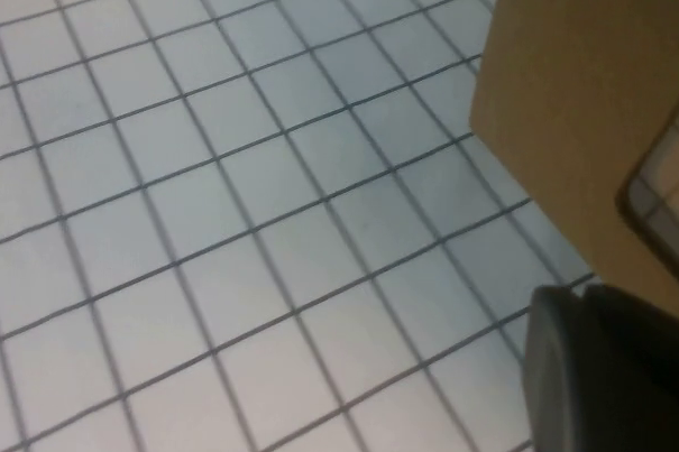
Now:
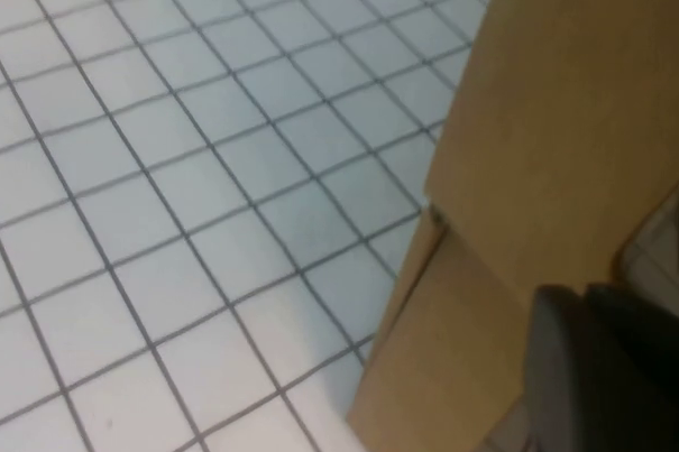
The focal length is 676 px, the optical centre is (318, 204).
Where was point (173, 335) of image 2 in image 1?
[395, 168]
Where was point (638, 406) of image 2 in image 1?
on the gripper
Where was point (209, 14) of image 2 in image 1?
out of view
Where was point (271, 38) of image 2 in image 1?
out of view
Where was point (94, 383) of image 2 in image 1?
[336, 200]
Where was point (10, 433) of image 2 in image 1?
[274, 233]
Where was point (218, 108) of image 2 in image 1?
out of view
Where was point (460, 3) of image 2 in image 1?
out of view
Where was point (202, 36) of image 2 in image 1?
out of view
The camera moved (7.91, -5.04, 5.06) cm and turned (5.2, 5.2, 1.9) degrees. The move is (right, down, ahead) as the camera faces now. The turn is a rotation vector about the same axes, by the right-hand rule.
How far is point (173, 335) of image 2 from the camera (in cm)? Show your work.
Same point in image 1: (395, 168)
Lens distortion: small
Corrected for the turn = (395, 168) rotated by (-5.2, -5.2, -1.9) degrees = (333, 228)
Disparity in x = 333 − 173 = 160 px
Pixels from centre = 333 − 318 = 15 px
Depth = (focal length × move right − pixels from centre × move ahead) / disparity = (676 × 7.91 − 15 × 5.06) / 160 = (5347.16 − 75.9) / 160 = 5271.26 / 160 = 32.9 cm
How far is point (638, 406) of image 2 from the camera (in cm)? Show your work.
Same point in image 1: it moves with the camera, so can't triangulate
Estimated depth ≈ 6.6 cm
